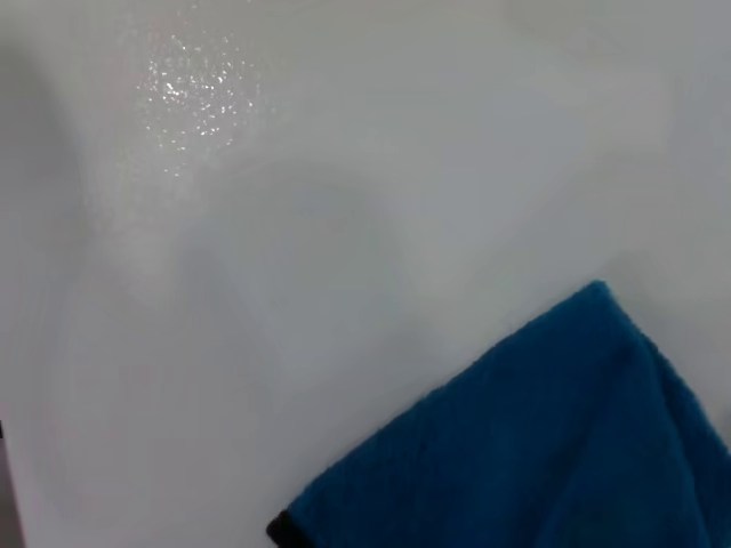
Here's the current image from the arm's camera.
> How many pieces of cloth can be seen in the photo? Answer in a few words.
Just one.
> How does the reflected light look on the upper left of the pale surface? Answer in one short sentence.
It looks like a cluster of tiny bright white speckles.
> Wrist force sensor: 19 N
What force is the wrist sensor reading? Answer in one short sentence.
The wrist force sensor reads 19 N.
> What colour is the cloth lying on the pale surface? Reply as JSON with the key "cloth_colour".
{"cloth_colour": "blue"}
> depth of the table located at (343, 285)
The table located at (343, 285) is at a depth of 0.245 meters.
